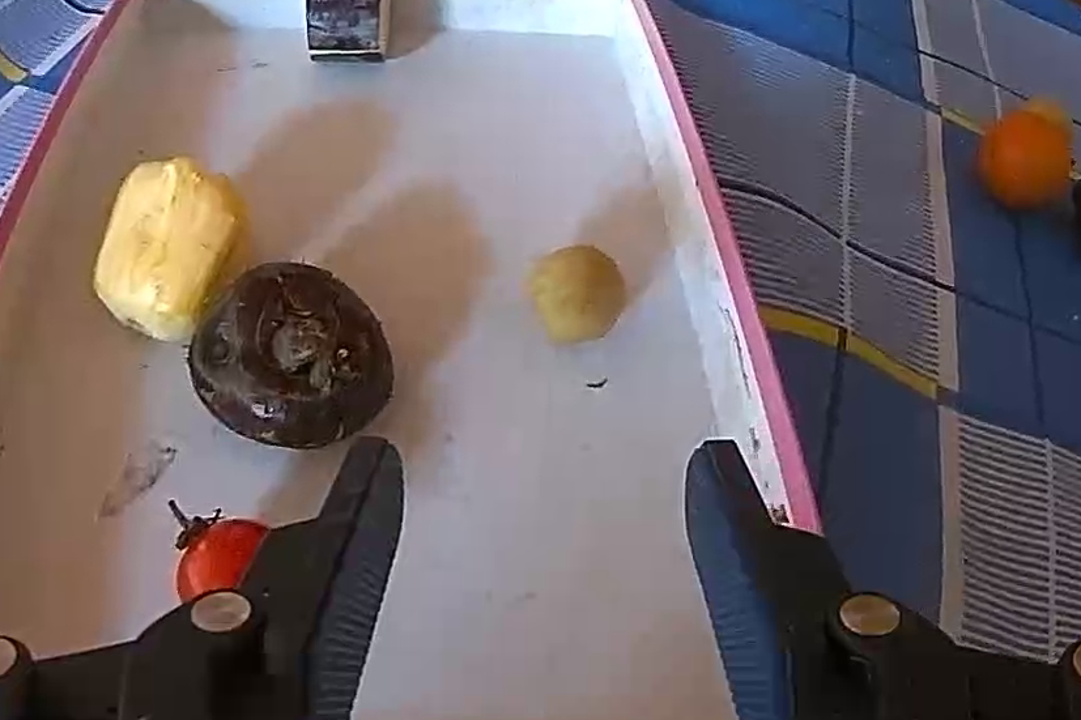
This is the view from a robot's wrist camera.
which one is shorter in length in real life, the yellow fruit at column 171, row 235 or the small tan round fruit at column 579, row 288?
The small tan round fruit
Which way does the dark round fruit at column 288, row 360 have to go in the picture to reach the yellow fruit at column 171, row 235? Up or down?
Up
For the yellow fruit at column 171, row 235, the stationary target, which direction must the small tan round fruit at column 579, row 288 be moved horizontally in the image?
Left
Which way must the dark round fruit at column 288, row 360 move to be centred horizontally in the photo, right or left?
Right
